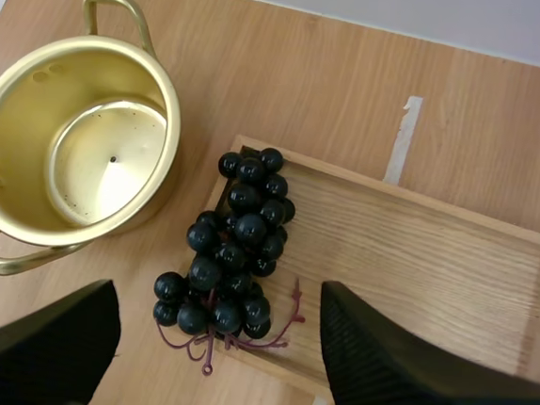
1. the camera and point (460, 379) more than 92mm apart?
No
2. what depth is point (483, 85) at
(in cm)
31.5
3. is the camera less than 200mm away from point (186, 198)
No
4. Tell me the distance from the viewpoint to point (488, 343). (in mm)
262
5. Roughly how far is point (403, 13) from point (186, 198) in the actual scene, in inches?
9.7
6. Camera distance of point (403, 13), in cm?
31.3
